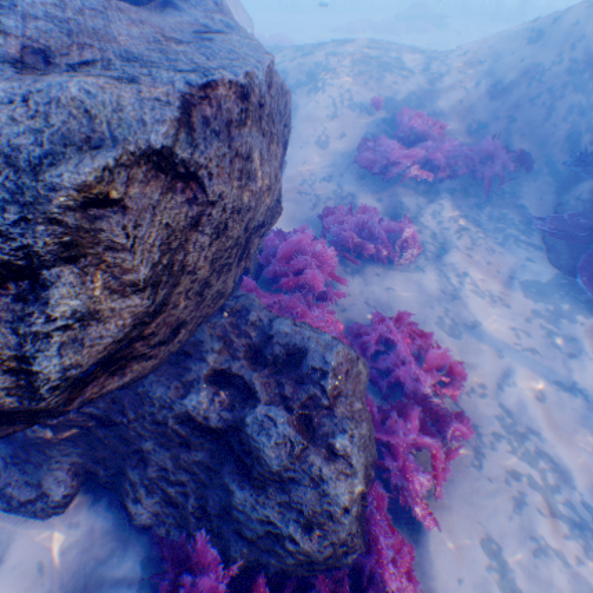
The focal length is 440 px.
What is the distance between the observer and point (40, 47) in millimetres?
3288

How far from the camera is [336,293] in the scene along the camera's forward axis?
6.27 meters

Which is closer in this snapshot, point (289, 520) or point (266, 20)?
point (289, 520)

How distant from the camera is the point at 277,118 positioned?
5169 millimetres

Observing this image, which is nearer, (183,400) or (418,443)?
(183,400)

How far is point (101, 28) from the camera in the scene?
3.81 metres

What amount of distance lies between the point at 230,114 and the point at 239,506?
2.89 metres

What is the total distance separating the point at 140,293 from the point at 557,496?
14.6 ft

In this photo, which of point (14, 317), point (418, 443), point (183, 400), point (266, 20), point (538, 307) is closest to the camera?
point (14, 317)

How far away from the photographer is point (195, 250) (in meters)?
2.95

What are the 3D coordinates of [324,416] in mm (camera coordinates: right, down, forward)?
(217, 892, 3535)

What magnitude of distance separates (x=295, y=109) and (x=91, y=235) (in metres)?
9.24

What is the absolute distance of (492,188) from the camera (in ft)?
28.7

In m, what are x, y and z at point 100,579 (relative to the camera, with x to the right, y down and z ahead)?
(-1.48, 2.10, 3.70)

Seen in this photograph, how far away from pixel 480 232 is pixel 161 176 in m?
6.99

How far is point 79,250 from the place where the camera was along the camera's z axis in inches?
93.6

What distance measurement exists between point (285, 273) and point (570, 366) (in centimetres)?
400

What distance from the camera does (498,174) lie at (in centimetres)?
852

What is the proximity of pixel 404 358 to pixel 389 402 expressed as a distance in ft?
1.86

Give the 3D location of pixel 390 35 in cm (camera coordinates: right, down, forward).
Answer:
(649, -1805, 2821)

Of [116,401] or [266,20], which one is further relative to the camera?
[266,20]

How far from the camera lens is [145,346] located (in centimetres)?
299

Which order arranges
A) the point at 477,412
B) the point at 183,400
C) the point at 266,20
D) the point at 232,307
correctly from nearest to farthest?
the point at 183,400 → the point at 232,307 → the point at 477,412 → the point at 266,20
